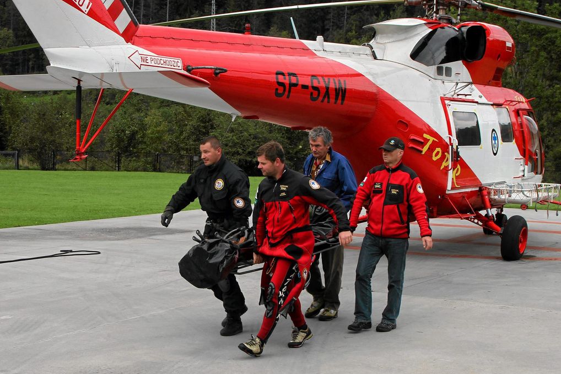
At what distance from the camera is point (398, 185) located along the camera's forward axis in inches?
242

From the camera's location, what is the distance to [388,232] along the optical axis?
6066 mm

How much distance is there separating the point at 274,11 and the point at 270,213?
493 cm

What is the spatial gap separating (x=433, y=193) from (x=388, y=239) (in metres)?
4.43

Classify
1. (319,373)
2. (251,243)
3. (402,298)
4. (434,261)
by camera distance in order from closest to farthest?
1. (319,373)
2. (251,243)
3. (402,298)
4. (434,261)

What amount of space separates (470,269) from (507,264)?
0.76 m

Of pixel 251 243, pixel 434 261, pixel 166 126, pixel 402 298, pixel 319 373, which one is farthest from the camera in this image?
pixel 166 126

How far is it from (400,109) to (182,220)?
659cm

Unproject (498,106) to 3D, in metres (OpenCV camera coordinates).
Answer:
(3.83, -1.42, 11.61)

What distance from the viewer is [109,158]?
144 feet

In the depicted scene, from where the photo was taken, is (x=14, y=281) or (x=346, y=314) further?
(x=14, y=281)

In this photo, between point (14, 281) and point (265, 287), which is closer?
point (265, 287)

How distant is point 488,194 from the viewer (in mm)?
10895

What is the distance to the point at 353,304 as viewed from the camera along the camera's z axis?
7.12 metres

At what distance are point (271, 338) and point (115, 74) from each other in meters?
3.60

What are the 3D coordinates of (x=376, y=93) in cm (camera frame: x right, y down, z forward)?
(144, -140, 989)

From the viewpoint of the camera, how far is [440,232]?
1384cm

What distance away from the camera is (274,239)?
5.46 metres

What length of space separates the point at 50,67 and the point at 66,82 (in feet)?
1.80

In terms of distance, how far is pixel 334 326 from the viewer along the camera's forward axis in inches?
247

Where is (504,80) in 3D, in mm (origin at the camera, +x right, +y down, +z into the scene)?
(16757, -7996, 49464)

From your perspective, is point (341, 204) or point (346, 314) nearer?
point (341, 204)

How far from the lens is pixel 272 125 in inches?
1869
